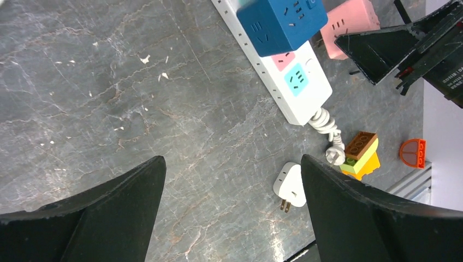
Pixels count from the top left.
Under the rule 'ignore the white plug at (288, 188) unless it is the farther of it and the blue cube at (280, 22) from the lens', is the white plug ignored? No
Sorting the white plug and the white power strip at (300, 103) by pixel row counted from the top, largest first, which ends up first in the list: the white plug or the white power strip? The white plug
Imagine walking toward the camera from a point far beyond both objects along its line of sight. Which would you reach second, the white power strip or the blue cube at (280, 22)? The blue cube
